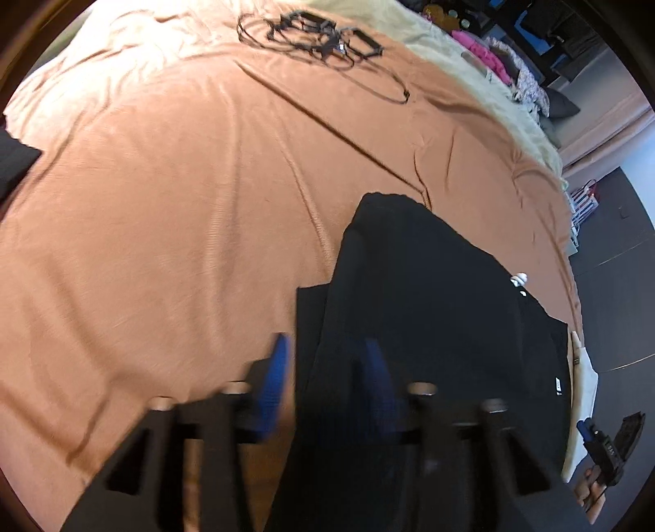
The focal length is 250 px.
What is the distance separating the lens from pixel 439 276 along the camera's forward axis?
18.5cm

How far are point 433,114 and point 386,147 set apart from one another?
281 mm

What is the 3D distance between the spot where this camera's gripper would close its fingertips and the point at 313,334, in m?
0.025

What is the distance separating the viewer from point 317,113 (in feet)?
0.848

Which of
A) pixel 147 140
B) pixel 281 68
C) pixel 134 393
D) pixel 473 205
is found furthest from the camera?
pixel 473 205

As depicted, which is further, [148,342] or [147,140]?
[147,140]

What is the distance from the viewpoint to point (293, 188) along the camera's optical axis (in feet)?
0.664

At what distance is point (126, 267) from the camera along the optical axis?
0.124 m

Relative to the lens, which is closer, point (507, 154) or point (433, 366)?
point (433, 366)

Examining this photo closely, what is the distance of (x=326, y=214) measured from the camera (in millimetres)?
206

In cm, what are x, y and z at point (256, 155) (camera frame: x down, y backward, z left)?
(-10.8, -20.0, 6.2)

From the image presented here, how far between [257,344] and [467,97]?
0.714 m

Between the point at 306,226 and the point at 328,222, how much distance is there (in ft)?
0.068

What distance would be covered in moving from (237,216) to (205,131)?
4.14 inches

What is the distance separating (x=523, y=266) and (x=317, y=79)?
49.2cm

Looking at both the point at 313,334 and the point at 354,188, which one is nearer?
the point at 313,334

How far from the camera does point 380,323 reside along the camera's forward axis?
6.18 inches

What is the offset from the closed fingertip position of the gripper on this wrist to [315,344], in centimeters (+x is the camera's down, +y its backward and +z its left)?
(0.8, -2.1, 0.7)

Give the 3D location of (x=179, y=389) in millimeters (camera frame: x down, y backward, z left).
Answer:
(66, -116, 85)

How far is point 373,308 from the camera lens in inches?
6.26

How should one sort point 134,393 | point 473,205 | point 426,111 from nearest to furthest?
point 134,393 < point 473,205 < point 426,111

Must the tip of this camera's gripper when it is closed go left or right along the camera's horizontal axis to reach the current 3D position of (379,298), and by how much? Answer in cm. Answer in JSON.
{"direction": "right", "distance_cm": 3.6}

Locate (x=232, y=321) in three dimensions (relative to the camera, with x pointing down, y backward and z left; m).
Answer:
(0.028, -0.145, 0.058)

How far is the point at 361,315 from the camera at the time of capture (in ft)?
0.509

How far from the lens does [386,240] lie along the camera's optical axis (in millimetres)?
181

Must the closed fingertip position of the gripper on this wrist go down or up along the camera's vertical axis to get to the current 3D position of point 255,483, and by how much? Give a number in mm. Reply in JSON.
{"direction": "down", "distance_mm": 93}

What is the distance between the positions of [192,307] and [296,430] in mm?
98
